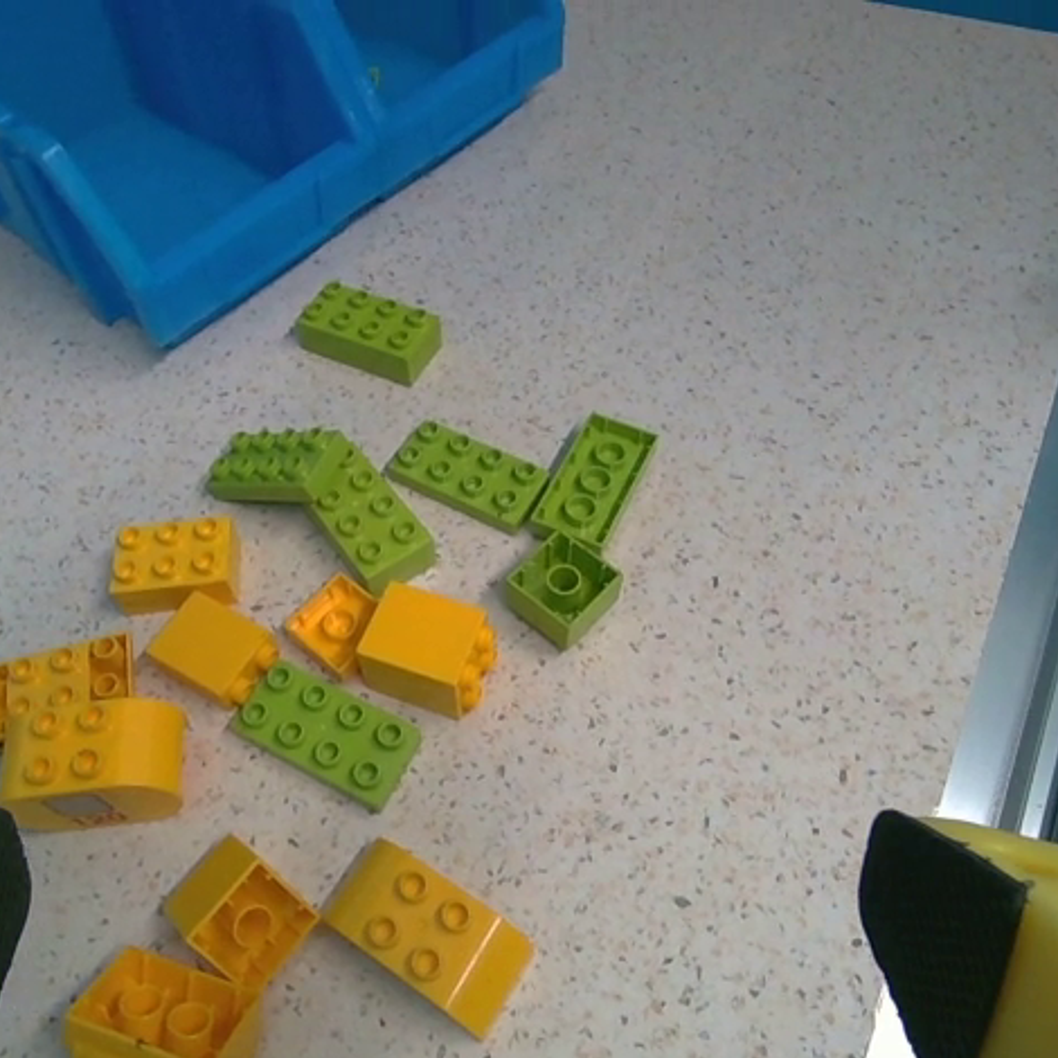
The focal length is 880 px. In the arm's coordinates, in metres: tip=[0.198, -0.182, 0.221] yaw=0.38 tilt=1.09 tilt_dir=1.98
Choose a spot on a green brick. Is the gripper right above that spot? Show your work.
Green brick: pixel (356, 748)
Going straight down, the gripper lands at: (490, 1052)
Gap right in the picture ≈ -0.045 m
Gap up in the picture ≈ 0.093 m
Picture right, in the arm's axes = (cos(yaw), sin(yaw)) = (cos(0.38), sin(0.38)) = (0.929, 0.371)
Picture up, in the arm's axes = (-sin(yaw), cos(yaw)) = (-0.371, 0.929)
Move = gap right × picture right + gap up × picture up = -0.045 × (0.929, 0.371) + 0.093 × (-0.371, 0.929) = (-0.076, 0.070) m
Goal = tip + move = (0.198, -0.182) + (-0.076, 0.070) = (0.122, -0.112) m
Distance to move = √((-0.076)² + 0.070²) = 0.103 m
Lined up (within 0.02 m)? 0.103 ≥ 0.02, so no
